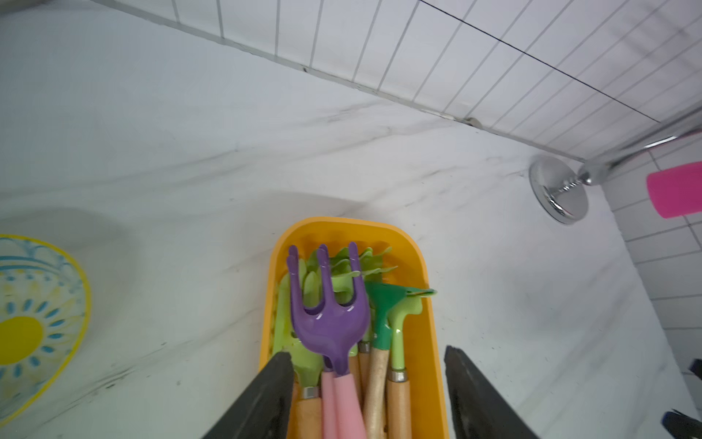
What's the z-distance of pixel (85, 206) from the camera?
About 0.229 m.
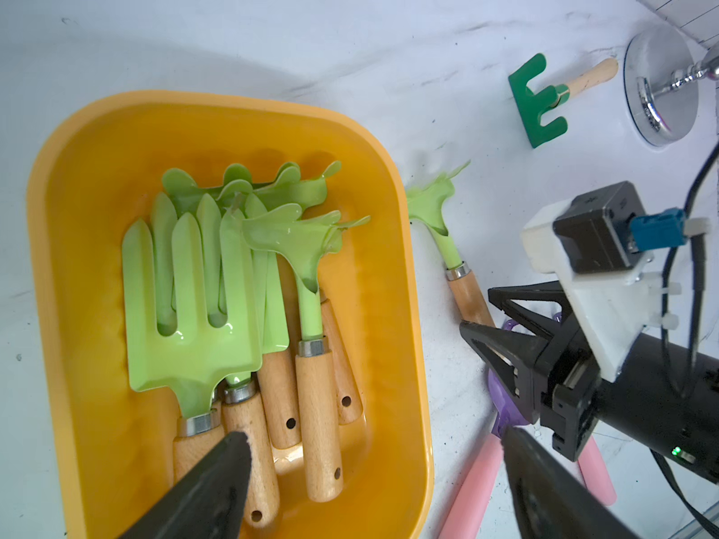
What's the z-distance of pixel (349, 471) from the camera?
About 0.218 m.
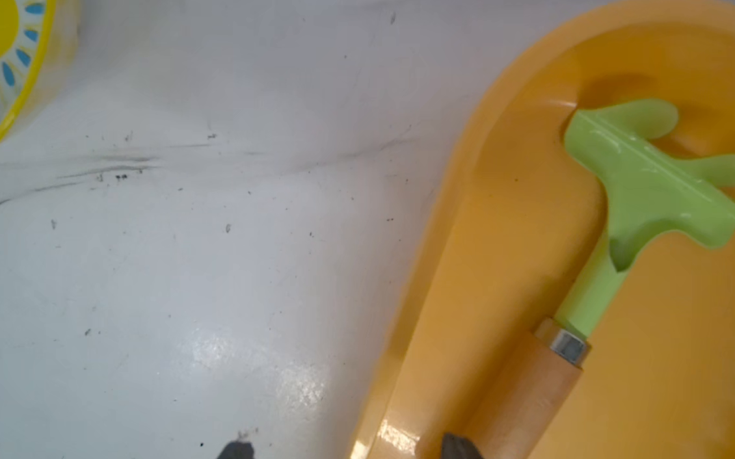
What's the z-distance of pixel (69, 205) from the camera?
About 0.165 m.
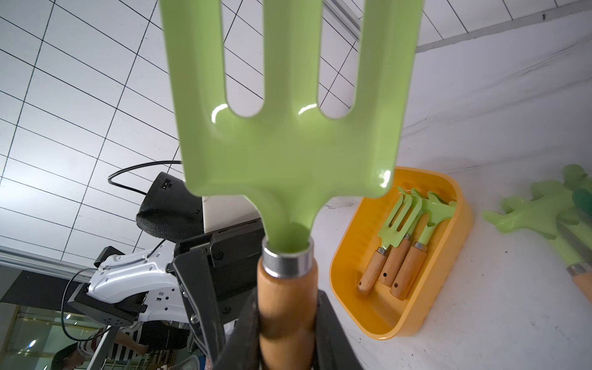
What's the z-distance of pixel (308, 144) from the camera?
About 0.065 m.
